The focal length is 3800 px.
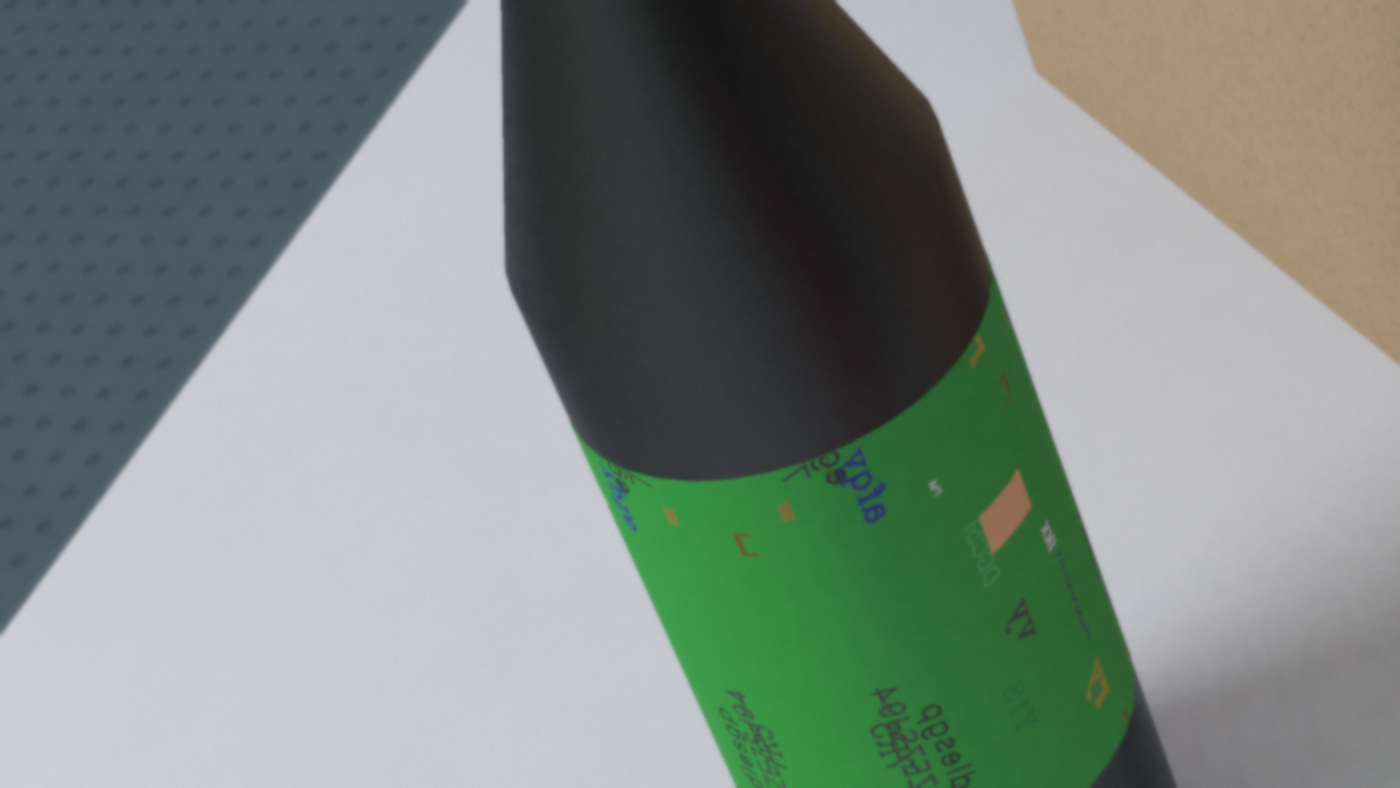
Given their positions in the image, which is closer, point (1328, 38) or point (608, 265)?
point (608, 265)

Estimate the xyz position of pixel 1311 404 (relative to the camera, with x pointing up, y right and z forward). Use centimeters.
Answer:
(-0.2, 10.3, 64.0)

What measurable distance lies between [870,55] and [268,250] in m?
1.80

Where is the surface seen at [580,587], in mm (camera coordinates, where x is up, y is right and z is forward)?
(-34, -21, 667)

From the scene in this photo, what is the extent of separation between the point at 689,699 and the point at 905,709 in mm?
129

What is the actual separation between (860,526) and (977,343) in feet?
0.09

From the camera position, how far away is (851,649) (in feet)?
1.65

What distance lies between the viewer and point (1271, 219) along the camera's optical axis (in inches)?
26.03

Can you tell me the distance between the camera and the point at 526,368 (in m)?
0.72

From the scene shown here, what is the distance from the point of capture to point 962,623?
0.50 m

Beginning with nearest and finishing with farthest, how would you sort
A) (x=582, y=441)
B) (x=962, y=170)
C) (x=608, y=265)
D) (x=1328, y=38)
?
(x=608, y=265), (x=582, y=441), (x=1328, y=38), (x=962, y=170)

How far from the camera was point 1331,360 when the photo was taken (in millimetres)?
647

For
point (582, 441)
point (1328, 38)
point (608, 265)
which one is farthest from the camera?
point (1328, 38)

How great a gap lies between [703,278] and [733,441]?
24 mm

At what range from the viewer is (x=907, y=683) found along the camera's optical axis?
50.6cm

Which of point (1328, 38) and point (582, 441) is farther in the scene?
point (1328, 38)

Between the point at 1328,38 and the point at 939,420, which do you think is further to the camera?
the point at 1328,38

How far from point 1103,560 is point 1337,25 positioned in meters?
0.10

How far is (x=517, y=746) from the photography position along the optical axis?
2.098ft

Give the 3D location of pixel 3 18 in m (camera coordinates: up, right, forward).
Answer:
(0.257, -0.478, 2.603)

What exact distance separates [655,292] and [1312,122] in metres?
0.18

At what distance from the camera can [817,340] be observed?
0.47 m

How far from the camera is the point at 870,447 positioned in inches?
19.06
